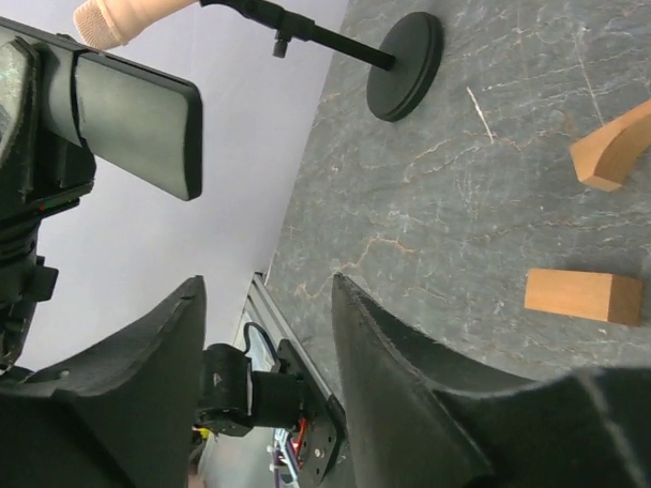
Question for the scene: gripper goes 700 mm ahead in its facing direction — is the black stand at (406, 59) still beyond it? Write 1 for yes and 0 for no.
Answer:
0
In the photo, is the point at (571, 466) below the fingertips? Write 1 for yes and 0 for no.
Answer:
1
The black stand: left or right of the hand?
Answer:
Right
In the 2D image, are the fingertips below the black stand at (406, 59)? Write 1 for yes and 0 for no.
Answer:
1
